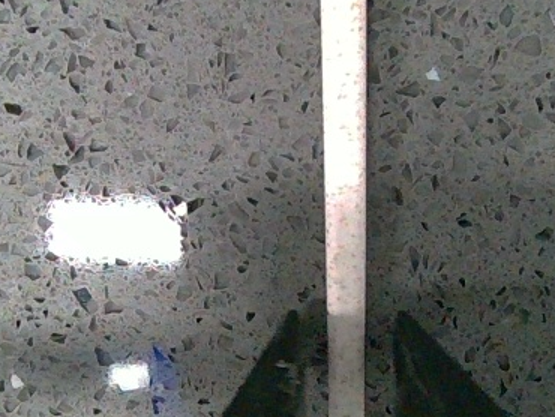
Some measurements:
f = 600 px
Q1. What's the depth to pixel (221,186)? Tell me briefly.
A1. The depth of pixel (221,186) is 3.8 in.

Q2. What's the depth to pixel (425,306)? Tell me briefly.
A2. The depth of pixel (425,306) is 4.0 in.

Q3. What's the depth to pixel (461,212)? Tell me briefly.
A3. The depth of pixel (461,212) is 3.8 in.

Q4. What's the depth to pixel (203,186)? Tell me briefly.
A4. The depth of pixel (203,186) is 3.9 in.

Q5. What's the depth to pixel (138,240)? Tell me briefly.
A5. The depth of pixel (138,240) is 4.0 in.

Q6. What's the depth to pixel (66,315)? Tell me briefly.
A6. The depth of pixel (66,315) is 4.1 in.

